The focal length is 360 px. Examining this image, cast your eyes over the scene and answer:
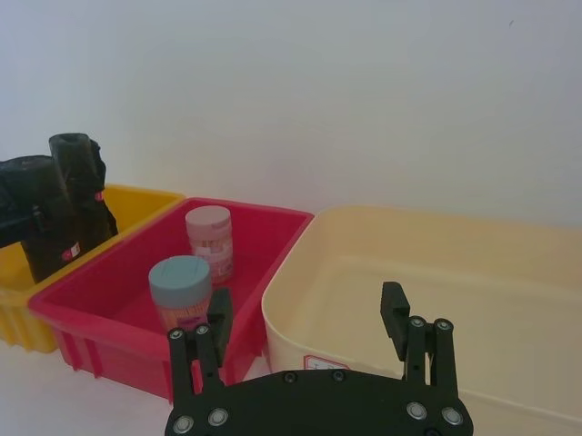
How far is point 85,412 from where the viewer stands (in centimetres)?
27.7

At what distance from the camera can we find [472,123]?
0.410m

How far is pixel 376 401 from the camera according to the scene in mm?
105

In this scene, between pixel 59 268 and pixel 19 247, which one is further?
pixel 19 247

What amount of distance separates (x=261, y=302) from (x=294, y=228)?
0.162 metres

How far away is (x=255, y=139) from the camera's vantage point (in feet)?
1.684

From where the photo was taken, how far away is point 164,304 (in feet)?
0.938

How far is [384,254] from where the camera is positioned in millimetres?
460

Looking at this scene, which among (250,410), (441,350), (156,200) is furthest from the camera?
(156,200)

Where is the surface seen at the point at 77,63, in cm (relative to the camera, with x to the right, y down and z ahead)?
(-33.7, -24.4, 55.6)

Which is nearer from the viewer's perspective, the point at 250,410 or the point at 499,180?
the point at 250,410

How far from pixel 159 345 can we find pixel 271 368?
91 millimetres

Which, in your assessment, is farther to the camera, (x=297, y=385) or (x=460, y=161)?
(x=460, y=161)

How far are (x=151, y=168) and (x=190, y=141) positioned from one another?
0.103m

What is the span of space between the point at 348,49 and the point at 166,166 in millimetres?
342

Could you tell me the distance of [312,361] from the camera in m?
0.226

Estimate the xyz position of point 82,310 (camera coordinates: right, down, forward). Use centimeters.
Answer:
(-19.4, 8.5, 32.7)

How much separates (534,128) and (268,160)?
32.9 cm

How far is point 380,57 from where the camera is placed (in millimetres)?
411

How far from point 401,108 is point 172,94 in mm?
329

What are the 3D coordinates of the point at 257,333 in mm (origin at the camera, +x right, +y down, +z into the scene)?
(-29, 97, 297)

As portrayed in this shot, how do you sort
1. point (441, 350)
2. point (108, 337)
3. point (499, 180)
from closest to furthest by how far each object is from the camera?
1. point (441, 350)
2. point (108, 337)
3. point (499, 180)

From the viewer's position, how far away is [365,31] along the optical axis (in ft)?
1.323
